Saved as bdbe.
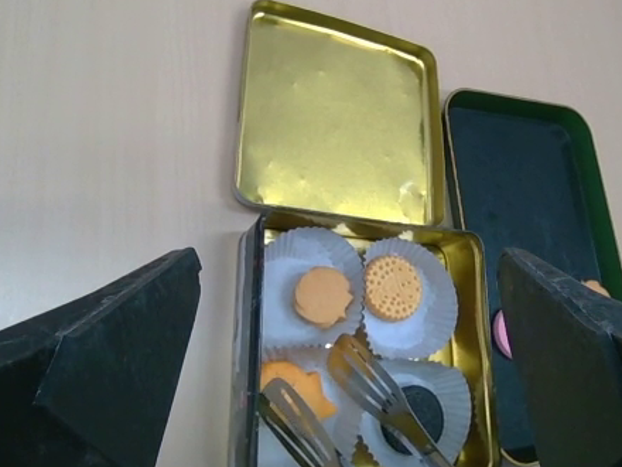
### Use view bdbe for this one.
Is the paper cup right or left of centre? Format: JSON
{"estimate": "right"}

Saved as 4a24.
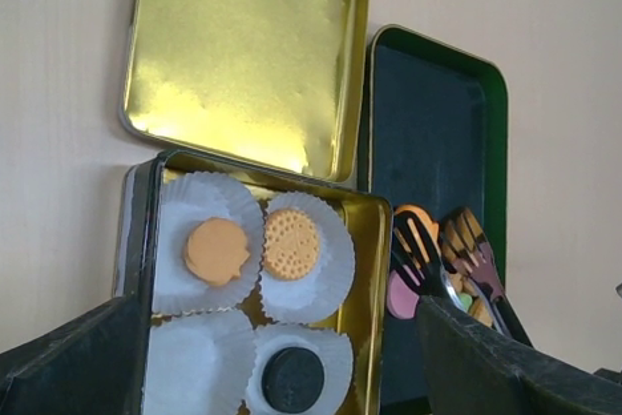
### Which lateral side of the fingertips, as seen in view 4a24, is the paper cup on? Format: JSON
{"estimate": "left"}

